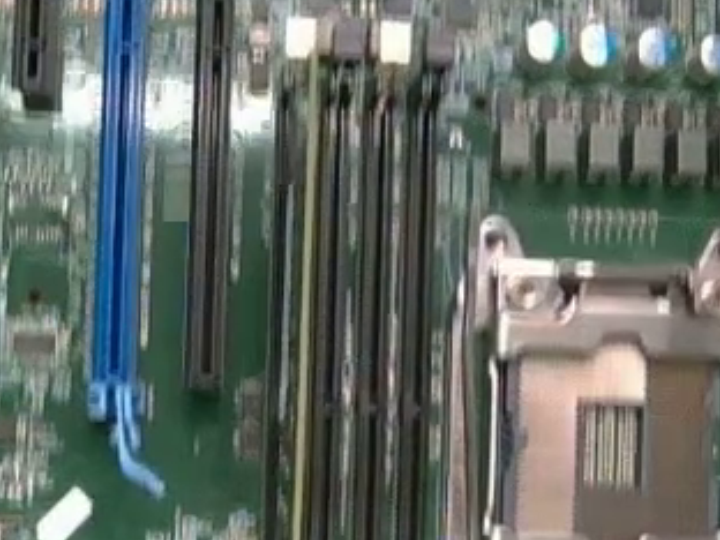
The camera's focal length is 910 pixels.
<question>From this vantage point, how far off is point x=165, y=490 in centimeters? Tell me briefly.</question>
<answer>20.3 cm from the camera.</answer>
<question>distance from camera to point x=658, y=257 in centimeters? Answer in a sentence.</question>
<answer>The depth is 22.9 cm.</answer>
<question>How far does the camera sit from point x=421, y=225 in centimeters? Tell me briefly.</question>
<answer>Close to 21.7 cm.</answer>
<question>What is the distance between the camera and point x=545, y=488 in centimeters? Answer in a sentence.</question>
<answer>Its depth is about 21.6 cm.</answer>
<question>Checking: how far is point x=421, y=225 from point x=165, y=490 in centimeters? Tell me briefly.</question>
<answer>Somewhere around 8.6 cm.</answer>
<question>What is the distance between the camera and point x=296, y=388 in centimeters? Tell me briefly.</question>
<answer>Around 20.9 cm.</answer>
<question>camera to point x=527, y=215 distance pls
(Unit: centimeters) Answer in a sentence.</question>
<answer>That's 22.4 cm.</answer>
